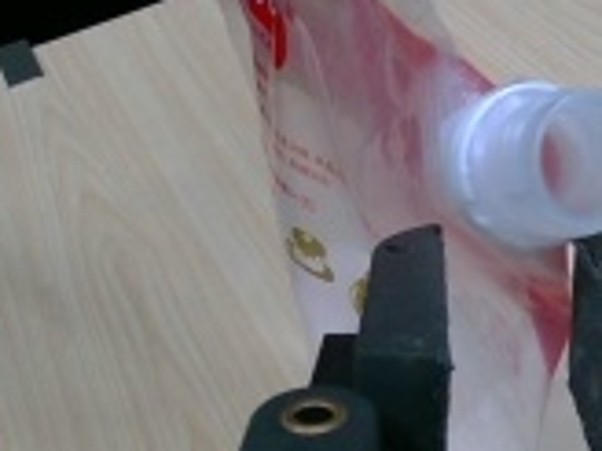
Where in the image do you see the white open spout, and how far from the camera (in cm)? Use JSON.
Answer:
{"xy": [552, 163], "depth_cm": 9.4}

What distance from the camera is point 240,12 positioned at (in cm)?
17.6

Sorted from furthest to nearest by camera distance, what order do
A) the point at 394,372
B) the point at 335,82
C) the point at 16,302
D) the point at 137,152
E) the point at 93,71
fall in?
the point at 93,71
the point at 137,152
the point at 16,302
the point at 335,82
the point at 394,372

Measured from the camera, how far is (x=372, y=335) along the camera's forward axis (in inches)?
3.14

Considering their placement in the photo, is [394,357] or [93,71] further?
[93,71]

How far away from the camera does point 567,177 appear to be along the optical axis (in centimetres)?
9.5

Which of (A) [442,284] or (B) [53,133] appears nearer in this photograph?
(A) [442,284]

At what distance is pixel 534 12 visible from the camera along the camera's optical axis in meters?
0.456

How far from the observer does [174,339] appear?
33.8 centimetres

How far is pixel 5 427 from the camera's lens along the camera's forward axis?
324 mm

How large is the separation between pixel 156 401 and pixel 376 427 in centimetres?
26.0

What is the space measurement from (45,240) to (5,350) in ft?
0.206

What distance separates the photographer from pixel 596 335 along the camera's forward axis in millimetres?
86

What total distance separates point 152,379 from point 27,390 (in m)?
0.049

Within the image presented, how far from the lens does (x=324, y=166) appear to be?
0.174 metres

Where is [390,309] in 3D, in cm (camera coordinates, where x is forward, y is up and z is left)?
(8.5, -0.9, -1.0)

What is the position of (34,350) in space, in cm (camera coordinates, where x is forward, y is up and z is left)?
(34.9, -5.1, 10.6)

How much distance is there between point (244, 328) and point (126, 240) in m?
0.084
